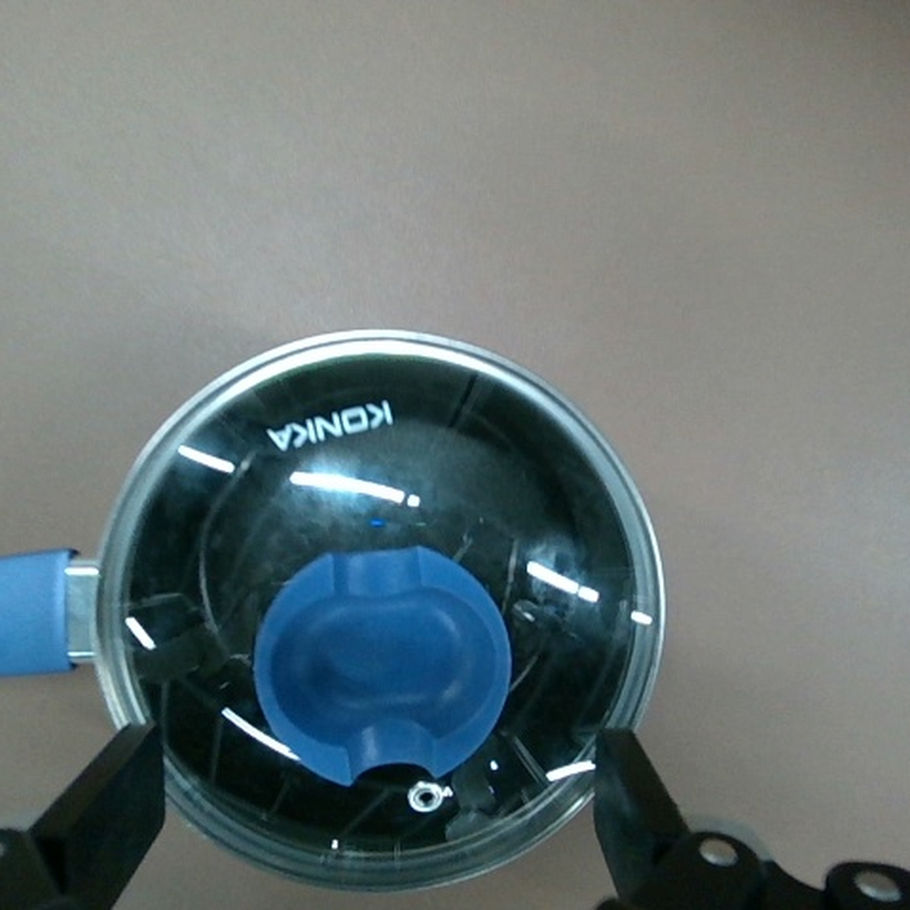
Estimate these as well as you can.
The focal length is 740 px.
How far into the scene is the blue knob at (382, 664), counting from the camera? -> 18.4 cm.
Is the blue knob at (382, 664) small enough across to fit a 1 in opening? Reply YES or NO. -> NO.
